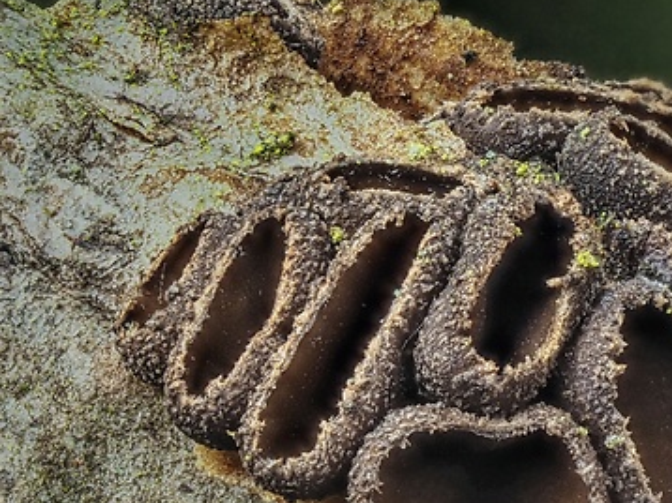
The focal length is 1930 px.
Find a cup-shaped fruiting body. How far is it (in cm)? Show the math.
Position in the image: (351, 346)
Opposite edges: (269, 488), (460, 188)
Apparent size = sqrt((460 - 269)**2 + (488 - 188)**2) = 356 px
Actual size ~ 1.2 cm
Depth = focal length * actual size / apparent size = 1930 * 1.2 / 356 = 6.5 cm
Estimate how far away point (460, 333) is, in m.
0.06
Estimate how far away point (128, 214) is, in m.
0.07
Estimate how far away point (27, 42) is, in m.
0.08
